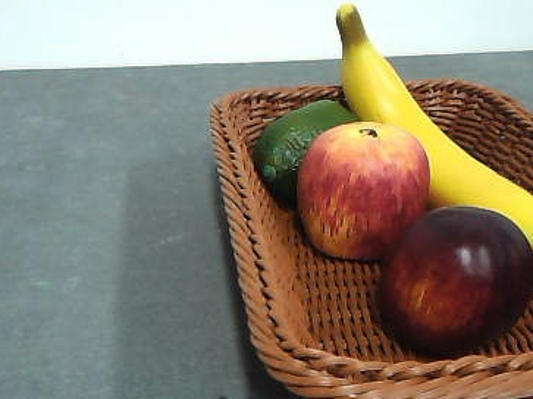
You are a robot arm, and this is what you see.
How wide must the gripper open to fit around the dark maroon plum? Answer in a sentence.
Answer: I'd say 5.7 centimeters.
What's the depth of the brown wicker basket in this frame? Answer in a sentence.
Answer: That's 21.5 centimeters.
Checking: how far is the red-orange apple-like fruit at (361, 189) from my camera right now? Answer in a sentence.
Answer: I'd say 32.9 centimeters.
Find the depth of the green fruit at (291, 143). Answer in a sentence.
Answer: I'd estimate 39.2 centimeters.
